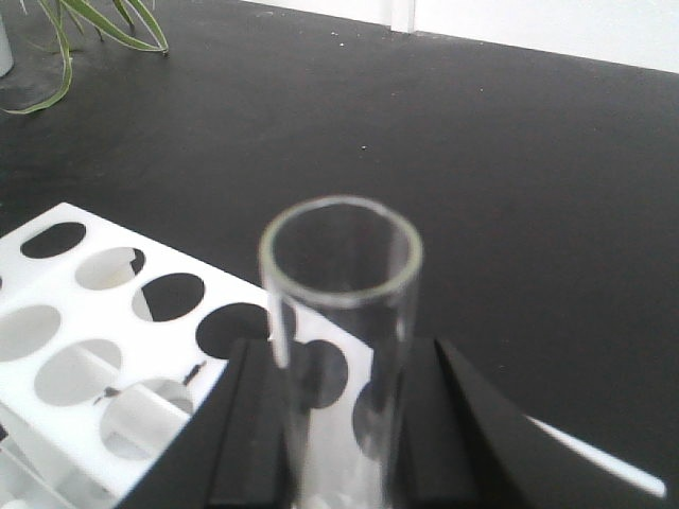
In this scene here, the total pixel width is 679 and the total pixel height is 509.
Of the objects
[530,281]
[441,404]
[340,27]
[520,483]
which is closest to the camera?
[520,483]

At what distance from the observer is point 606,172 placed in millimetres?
419

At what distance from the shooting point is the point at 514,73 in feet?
1.871

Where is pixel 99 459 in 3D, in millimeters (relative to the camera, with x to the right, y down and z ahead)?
(-63, 59, 139)

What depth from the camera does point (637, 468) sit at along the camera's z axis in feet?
0.745

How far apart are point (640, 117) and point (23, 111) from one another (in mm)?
576

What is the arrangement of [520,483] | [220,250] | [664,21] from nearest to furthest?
[520,483], [220,250], [664,21]

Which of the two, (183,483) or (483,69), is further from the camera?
(483,69)

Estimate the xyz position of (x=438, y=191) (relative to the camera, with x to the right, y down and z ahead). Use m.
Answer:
(0.075, -0.034, 0.403)

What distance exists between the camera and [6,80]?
0.575 meters

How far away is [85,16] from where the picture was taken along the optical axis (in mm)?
607

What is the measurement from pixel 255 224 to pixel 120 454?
24.1 cm

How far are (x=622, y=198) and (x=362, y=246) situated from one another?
1.173 feet

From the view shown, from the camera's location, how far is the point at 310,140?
46.5 centimetres

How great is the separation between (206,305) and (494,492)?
5.09 inches

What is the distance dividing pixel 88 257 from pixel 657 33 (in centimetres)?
56.5

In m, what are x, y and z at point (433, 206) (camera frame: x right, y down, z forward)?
(0.068, -0.022, 0.387)

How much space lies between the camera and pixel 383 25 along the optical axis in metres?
0.694

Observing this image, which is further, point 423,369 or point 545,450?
point 423,369

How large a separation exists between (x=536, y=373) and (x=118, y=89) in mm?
489

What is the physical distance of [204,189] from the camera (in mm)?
406

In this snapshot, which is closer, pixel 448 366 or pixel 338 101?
pixel 448 366

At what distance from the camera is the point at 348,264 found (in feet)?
0.325
